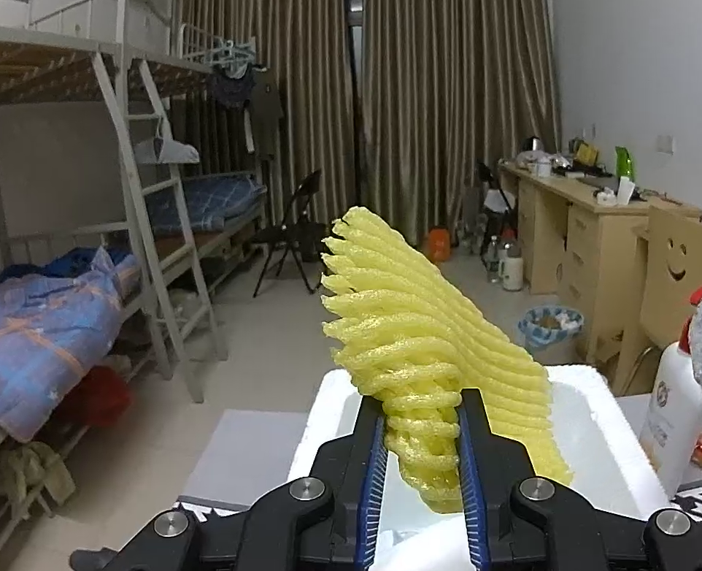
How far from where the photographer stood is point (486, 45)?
319.2 cm

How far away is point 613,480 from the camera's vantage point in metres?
0.17

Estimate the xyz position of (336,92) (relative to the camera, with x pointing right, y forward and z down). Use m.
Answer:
(-0.161, 3.466, -1.579)

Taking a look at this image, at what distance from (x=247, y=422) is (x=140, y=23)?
3786mm

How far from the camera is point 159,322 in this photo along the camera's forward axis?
6.307ft

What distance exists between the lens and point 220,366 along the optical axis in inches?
83.02

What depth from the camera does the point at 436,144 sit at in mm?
3532

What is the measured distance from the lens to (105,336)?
125.9 centimetres

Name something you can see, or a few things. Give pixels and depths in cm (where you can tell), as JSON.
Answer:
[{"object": "yellow foam net sleeve", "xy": [417, 341]}, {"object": "open white foam box", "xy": [607, 428], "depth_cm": 19.8}]

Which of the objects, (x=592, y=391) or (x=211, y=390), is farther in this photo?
(x=211, y=390)

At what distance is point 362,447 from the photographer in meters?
0.10

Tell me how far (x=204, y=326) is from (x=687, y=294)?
93.69 inches

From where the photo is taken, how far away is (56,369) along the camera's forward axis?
3.368ft

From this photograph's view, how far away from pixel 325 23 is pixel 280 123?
92.0cm

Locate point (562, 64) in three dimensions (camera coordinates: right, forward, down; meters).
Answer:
(1.665, 3.050, -1.826)

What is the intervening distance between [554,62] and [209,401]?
361.4 cm

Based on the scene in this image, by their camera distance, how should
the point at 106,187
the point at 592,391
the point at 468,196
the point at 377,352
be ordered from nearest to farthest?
1. the point at 377,352
2. the point at 592,391
3. the point at 106,187
4. the point at 468,196
